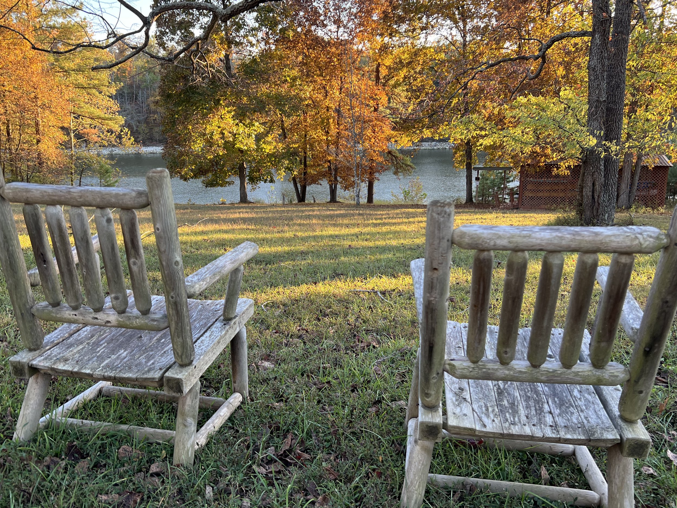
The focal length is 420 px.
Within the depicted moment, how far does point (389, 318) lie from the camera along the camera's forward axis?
377 cm

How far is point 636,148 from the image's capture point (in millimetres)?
7699

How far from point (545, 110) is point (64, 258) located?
9.56 metres

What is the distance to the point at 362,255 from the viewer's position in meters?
6.04

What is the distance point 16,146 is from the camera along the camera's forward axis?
18.2 meters

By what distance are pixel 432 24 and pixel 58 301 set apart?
15.4m

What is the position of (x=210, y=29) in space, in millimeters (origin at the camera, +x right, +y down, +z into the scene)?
(-2075, -3621, 6723)

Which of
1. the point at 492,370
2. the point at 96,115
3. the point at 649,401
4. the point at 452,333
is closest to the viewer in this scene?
the point at 492,370

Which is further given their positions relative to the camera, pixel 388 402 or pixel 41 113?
pixel 41 113

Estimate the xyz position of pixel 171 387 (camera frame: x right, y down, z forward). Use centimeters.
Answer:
(-70, 56, 176)

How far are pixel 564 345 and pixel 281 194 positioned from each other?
28195mm

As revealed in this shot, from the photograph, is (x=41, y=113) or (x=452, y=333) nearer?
(x=452, y=333)

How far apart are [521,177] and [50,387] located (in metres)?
19.2

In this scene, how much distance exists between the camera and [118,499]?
1.83 m

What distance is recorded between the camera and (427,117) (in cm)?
1278

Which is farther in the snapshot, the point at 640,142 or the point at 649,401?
the point at 640,142

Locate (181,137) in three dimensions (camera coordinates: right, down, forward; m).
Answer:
(-6.60, -4.91, 17.55)

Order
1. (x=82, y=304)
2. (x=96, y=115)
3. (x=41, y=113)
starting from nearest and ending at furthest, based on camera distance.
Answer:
1. (x=82, y=304)
2. (x=41, y=113)
3. (x=96, y=115)

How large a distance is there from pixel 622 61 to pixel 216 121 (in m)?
14.3

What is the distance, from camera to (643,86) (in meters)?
12.6

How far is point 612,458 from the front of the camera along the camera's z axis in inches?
62.3

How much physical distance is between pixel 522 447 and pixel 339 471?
37.4 inches

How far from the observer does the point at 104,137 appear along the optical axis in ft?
73.7
